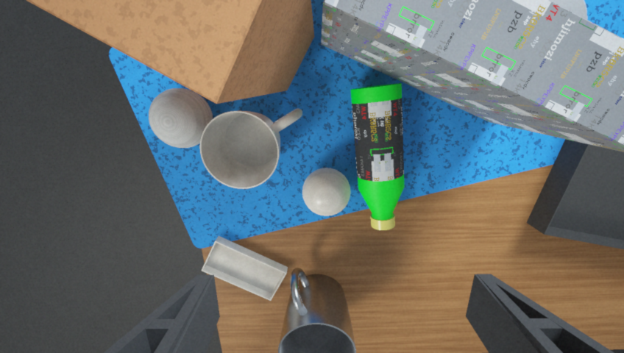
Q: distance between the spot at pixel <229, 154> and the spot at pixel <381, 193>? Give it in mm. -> 194 mm
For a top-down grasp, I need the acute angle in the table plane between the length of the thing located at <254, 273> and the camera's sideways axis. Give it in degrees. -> 27 degrees
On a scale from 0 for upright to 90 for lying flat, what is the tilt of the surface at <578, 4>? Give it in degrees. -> 90 degrees
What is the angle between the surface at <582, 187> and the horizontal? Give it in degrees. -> 0 degrees
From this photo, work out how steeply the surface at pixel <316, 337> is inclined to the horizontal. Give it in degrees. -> 86 degrees
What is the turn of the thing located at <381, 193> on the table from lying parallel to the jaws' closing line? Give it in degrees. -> 83 degrees
